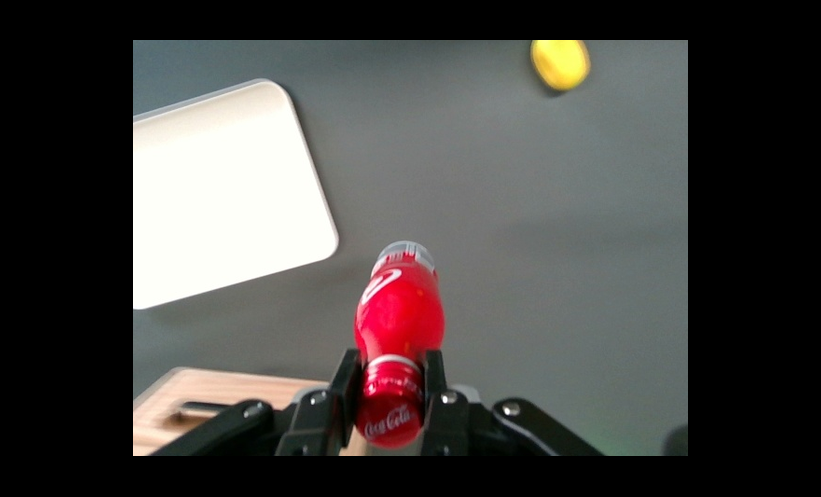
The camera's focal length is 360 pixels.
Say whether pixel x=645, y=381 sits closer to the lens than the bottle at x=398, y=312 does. no
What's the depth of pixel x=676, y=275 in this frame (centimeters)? 56.9 centimetres
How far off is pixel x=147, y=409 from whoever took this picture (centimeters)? 52.1 centimetres
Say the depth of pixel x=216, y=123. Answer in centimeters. 50.7 centimetres
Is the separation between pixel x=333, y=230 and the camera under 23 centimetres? no
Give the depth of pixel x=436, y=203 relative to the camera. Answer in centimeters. 54.0 centimetres
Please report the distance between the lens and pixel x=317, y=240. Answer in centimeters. 55.1 centimetres
